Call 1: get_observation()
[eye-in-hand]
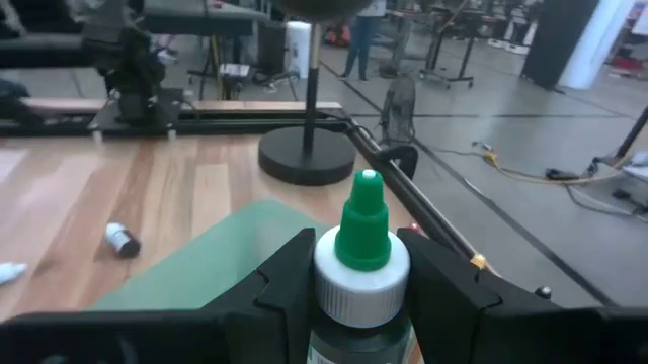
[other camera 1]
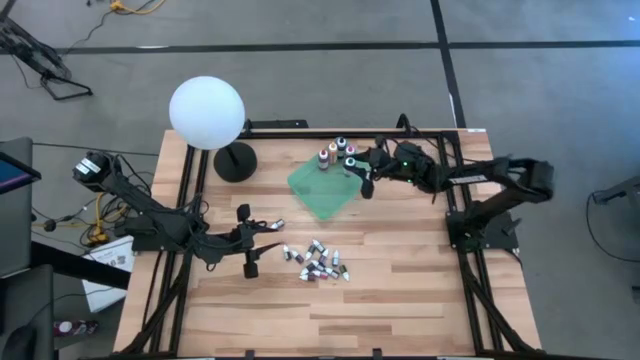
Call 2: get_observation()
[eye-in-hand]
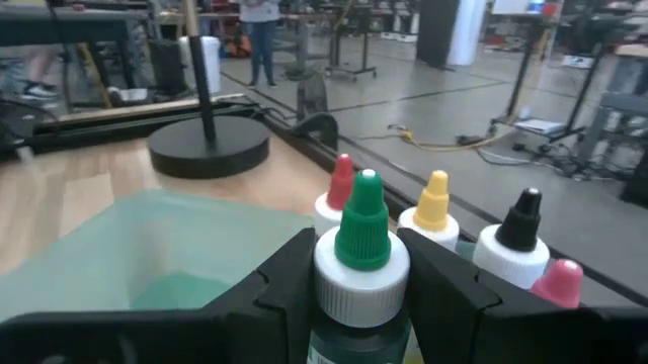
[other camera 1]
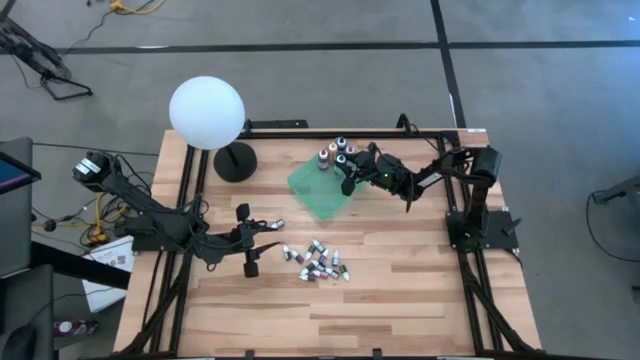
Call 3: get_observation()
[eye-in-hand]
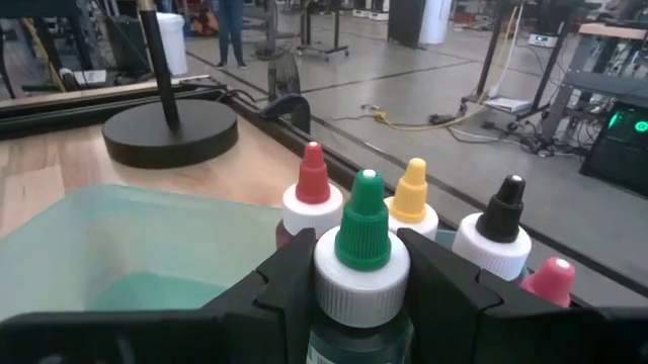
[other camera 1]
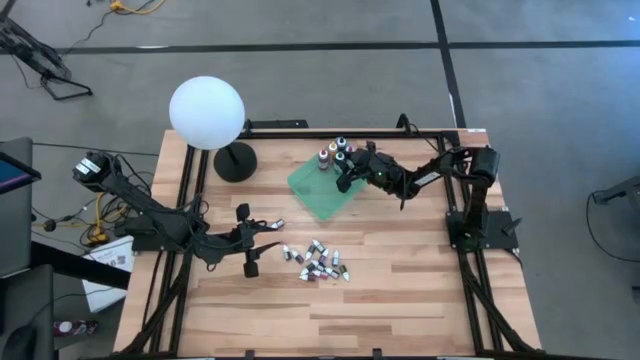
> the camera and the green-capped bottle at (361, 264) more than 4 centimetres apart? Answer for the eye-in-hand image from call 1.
yes
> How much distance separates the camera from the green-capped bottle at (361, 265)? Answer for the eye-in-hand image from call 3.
about 8.3 centimetres
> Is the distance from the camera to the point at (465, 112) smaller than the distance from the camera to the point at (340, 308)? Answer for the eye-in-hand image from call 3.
no
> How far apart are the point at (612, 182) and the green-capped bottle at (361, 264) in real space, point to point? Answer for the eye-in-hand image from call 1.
about 316.7 centimetres
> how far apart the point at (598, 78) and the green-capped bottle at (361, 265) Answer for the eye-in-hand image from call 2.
about 324.9 centimetres
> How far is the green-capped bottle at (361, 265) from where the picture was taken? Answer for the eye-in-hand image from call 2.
about 8.4 centimetres
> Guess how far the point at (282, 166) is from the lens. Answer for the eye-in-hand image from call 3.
about 36.6 centimetres
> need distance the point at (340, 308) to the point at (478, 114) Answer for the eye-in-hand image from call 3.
about 306.0 centimetres
